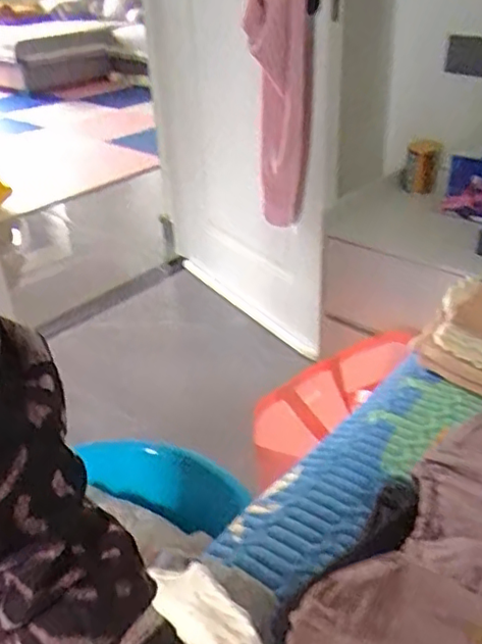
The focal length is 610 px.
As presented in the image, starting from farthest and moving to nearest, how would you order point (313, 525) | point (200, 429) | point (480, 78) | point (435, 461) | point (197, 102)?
point (200, 429) > point (197, 102) > point (480, 78) > point (313, 525) > point (435, 461)

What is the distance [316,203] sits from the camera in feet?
4.726

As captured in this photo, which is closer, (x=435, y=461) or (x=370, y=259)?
(x=435, y=461)

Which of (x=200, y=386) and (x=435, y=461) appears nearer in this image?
(x=435, y=461)

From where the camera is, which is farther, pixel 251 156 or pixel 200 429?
pixel 200 429

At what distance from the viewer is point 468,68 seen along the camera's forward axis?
1388 millimetres

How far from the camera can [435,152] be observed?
1352 millimetres

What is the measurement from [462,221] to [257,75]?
550 mm

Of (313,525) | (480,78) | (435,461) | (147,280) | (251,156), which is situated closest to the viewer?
(435,461)

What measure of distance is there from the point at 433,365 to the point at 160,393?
1234 mm

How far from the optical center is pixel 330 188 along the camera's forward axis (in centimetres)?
145.8

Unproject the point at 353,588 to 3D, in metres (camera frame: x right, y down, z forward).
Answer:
(0.077, 0.183, 0.427)

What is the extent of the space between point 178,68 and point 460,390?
1287 millimetres

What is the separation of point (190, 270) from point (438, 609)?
1769 mm

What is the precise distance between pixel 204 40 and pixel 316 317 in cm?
74.7

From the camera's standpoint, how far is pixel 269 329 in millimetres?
1793

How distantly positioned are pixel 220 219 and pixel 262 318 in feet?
1.050

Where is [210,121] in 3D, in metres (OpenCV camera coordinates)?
(-0.082, -0.534, 1.627)

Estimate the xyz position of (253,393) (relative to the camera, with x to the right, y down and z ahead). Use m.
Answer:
(0.036, 0.208, 1.803)

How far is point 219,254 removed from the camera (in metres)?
1.910

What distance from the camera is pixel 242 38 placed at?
4.378ft

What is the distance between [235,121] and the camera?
1506 mm

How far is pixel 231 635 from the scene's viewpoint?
48.4 centimetres
